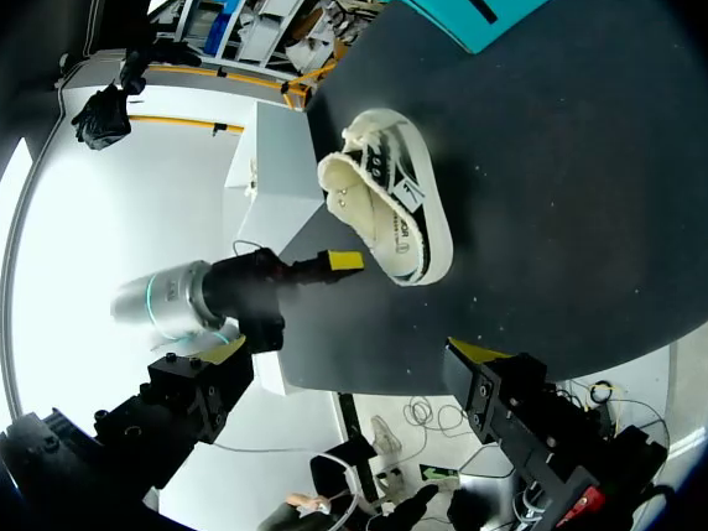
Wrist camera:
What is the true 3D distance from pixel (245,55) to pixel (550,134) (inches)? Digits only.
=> 93.1
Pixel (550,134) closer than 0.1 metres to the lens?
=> nope
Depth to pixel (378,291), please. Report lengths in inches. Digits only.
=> 15.4
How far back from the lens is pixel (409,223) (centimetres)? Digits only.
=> 26.0
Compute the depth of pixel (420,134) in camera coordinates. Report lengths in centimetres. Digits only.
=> 31.2
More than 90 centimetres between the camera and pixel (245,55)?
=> yep
